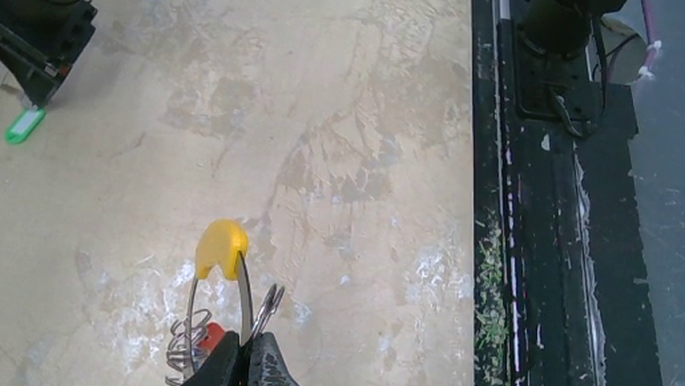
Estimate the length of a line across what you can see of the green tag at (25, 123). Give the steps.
Physical span: about 4.0 cm
Opposite edges: (10, 142), (37, 110)
Span in pixels = sqrt((37 - 10)^2 + (142 - 110)^2) = 42 px
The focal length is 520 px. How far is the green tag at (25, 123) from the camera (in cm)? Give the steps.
Depth = focal length * physical span / span in pixels = 520 * 4.0 / 42 = 49.5 cm
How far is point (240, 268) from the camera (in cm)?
16.7
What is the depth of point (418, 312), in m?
0.423
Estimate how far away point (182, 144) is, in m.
0.486
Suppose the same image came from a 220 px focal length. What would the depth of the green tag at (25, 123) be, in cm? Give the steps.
Depth = focal length * physical span / span in pixels = 220 * 4.0 / 42 = 21.0 cm
